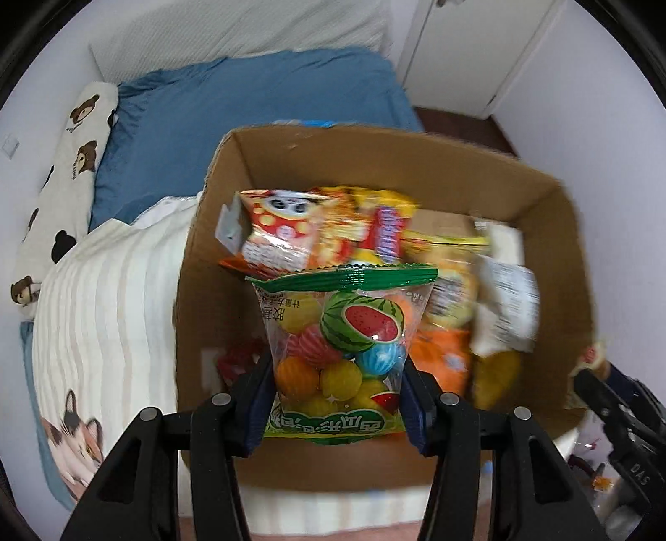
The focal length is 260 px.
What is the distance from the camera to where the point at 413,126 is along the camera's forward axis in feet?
2.669

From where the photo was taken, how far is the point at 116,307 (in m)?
0.223

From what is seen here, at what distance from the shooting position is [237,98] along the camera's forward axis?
79.7 cm

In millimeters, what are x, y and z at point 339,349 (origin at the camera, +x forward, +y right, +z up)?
(84, 2, -26)

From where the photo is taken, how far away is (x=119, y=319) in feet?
0.727

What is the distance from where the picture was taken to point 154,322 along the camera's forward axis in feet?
0.765

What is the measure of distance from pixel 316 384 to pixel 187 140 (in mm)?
953

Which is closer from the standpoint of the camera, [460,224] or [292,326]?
[292,326]

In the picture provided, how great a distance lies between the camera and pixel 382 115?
0.794 meters

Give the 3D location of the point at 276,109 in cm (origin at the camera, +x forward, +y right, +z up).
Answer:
(79.4, -20.4, 58.9)

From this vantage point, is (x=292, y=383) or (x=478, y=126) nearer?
(x=292, y=383)

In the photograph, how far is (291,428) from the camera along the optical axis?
0.087 meters

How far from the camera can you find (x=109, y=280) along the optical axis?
228 mm

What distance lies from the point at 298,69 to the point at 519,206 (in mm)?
1098

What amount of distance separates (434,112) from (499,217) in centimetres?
180.6

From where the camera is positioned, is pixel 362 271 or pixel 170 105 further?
pixel 170 105

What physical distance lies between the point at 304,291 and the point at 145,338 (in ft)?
0.839
